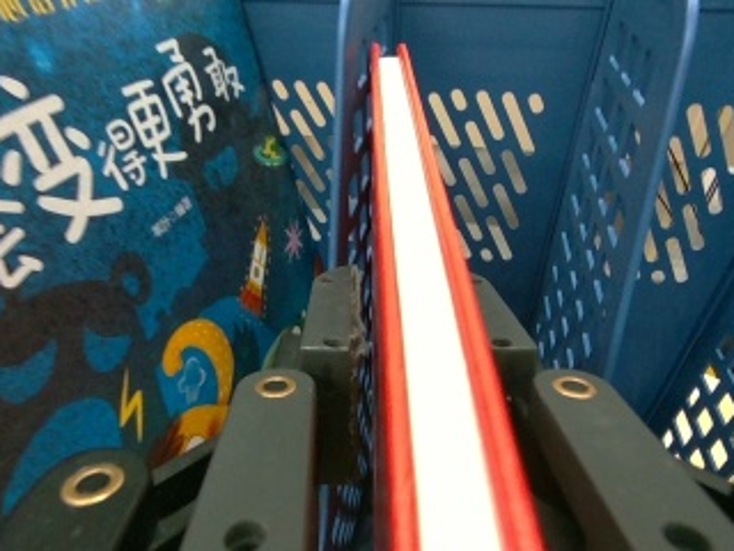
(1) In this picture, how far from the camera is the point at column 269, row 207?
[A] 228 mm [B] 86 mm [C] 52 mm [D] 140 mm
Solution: A
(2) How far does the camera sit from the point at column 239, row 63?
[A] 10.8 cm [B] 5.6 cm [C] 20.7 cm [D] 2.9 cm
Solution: C
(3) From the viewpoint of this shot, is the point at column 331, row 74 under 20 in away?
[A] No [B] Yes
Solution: B
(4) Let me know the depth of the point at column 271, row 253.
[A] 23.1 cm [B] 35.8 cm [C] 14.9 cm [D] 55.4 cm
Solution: A
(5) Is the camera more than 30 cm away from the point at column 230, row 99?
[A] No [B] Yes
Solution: A
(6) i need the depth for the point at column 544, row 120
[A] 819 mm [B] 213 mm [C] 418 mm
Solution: B
